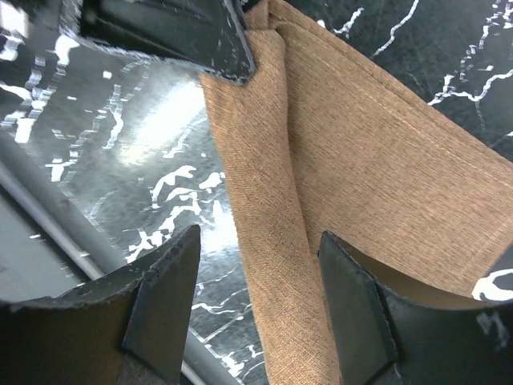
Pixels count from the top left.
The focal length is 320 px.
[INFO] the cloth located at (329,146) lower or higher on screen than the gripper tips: Higher
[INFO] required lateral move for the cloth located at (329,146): Right
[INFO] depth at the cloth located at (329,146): 187 mm
